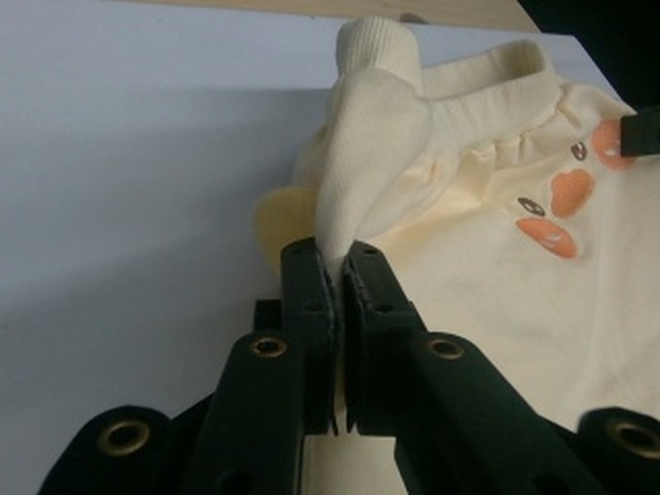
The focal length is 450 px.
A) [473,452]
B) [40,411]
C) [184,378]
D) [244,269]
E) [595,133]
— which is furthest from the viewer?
[595,133]

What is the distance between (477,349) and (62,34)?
7.46 inches

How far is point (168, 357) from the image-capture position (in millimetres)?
139

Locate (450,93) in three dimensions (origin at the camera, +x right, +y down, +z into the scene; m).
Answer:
(0.058, -0.075, 0.224)

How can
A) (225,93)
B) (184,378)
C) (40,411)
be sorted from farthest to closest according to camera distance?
(225,93), (184,378), (40,411)

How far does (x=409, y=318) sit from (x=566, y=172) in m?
0.215

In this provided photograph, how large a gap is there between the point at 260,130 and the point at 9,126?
0.328ft

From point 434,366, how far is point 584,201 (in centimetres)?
22.8

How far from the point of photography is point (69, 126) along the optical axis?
0.504ft

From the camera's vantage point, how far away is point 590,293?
9.36 inches

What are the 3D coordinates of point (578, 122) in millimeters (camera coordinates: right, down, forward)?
(134, -68, 256)

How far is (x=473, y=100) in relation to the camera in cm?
21.2

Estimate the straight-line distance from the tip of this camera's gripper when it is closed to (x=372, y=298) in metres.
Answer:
0.027

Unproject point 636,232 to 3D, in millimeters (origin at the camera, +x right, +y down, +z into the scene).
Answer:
(172, -9, 268)

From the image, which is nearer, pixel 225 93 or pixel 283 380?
pixel 283 380

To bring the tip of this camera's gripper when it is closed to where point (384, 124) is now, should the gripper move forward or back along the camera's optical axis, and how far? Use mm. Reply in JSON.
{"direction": "forward", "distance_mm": 30}

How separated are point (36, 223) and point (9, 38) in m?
0.078

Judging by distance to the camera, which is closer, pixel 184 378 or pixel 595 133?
pixel 184 378

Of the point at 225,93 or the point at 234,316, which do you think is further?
the point at 225,93

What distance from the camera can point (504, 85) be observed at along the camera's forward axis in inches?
8.72

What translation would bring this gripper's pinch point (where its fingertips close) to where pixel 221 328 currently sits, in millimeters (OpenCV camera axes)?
(-37, 21, 40)

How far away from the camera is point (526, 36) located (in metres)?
0.462

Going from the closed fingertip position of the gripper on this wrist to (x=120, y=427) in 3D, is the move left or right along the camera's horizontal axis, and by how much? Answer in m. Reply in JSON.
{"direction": "left", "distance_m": 0.026}

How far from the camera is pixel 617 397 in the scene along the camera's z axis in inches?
8.79

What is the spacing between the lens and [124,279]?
5.59 inches

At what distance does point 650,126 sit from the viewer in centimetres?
26.7

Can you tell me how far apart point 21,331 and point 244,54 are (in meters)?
0.164
